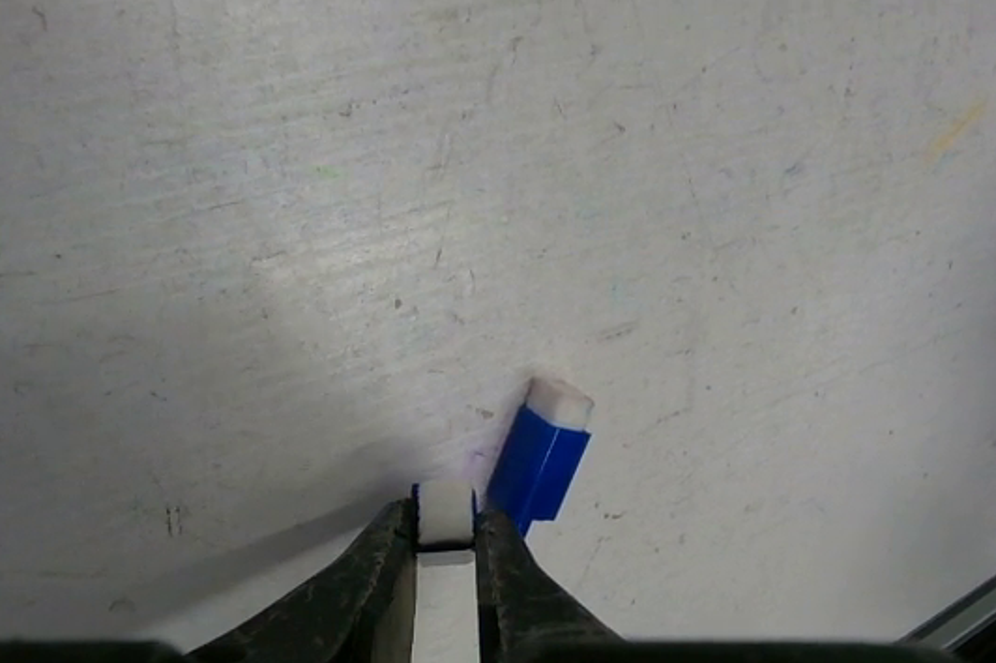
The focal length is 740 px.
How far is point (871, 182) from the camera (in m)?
0.19
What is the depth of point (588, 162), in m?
0.15
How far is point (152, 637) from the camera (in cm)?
14.4
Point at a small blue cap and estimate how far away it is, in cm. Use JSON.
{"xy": [540, 454], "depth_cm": 15.9}
